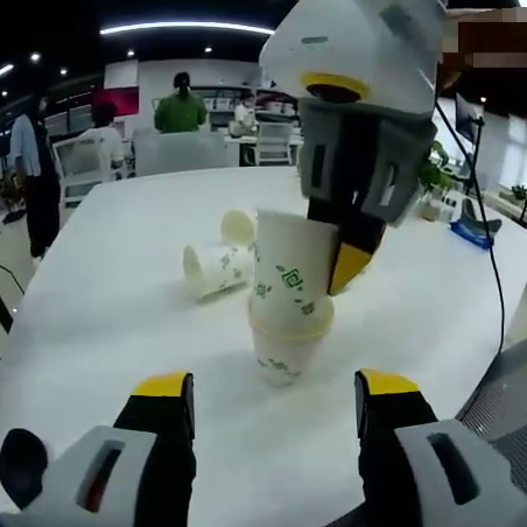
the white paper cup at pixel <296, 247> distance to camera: 15.2cm.
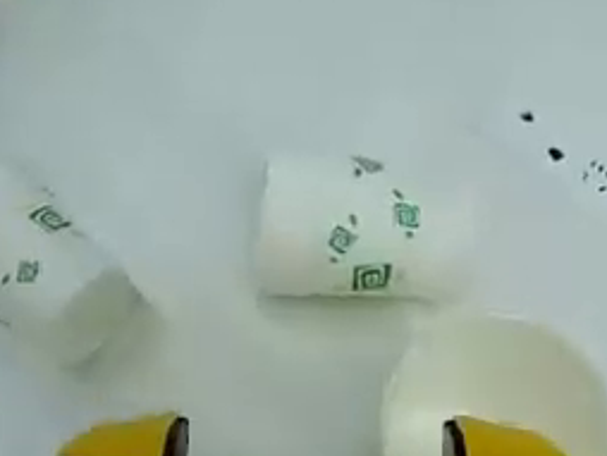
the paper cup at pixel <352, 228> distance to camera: 19.2cm.
